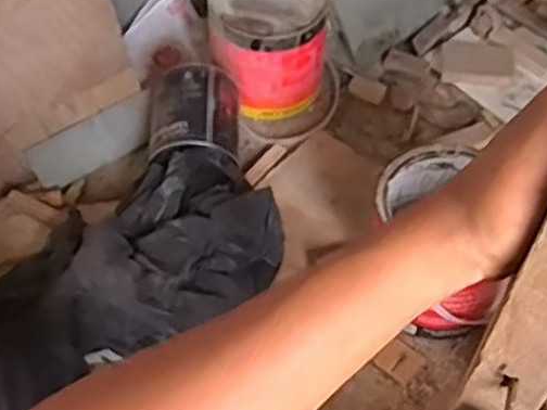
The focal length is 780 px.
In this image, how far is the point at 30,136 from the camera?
3.129 feet

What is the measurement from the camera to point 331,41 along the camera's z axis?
107.9 cm

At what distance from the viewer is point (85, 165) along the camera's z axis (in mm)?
997

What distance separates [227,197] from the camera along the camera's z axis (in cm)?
86.0

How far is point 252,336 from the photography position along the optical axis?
32.2 centimetres

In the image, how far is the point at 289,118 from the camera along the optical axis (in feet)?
3.46

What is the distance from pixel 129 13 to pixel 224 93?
0.22 metres

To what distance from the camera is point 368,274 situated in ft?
1.10

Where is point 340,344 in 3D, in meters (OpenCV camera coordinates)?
(0.029, 0.060, 0.331)

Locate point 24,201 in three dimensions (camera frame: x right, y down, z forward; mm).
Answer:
(-303, -4, 950)

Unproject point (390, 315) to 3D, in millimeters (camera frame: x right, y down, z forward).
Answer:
(51, 48, 338)

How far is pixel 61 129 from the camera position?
0.97 meters

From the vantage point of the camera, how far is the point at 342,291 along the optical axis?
0.33 meters

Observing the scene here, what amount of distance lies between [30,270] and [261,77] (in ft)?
1.20
